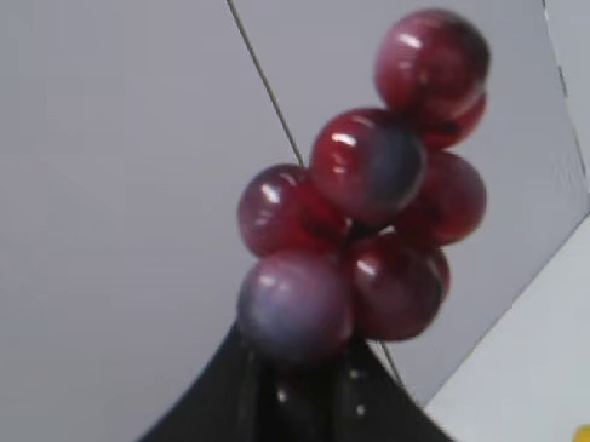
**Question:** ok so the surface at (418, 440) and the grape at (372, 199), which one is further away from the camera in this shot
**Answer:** grape at (372, 199)

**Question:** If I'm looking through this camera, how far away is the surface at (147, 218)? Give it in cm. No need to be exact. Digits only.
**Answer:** 43

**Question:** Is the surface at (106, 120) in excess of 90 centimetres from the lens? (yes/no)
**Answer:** no

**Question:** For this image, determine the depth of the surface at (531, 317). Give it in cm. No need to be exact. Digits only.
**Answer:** 70

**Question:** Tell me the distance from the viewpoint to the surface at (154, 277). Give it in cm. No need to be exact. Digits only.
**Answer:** 44

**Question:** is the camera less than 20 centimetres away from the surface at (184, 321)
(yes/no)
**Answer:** no

